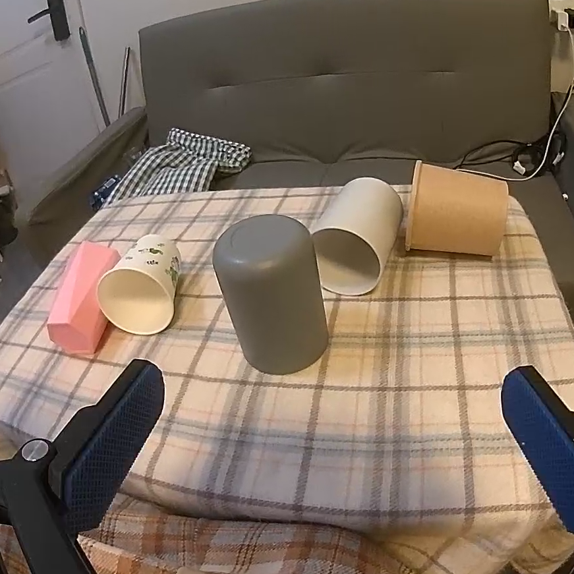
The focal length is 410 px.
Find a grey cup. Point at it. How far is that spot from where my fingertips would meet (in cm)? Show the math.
Where the fingertips would meet: pixel (337, 359), depth ≈ 12.9 cm
Grey cup: pixel (273, 293), depth ≈ 24.8 cm
Forward = object depth - fingertip depth = 24.8 - 12.9 = 11.9 cm
Right of the fingertips ≈ -3.9 cm
Down from the fingertips ≈ -0.8 cm
Total distance = √(forward² + right² + down²) = √(11.9² + (-3.9)² + (-0.8)²) = 12.5 cm
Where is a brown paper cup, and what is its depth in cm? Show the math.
Location: (457, 217)
Edge pixels: (453, 251), (462, 171)
Apparent size = √((462 - 453)² + (251 - 171)²) = 81 px
Actual size ≈ 7.4 cm
Distance = focal length · actual size / apparent size = 410 · 7.4 / 81 = 37.5 cm
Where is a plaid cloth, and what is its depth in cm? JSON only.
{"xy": [401, 399], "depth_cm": 26.4}
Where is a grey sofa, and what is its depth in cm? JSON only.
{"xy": [348, 82], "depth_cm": 96.6}
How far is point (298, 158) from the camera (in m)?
1.084
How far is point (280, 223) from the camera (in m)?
0.273
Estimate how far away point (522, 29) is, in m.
0.816
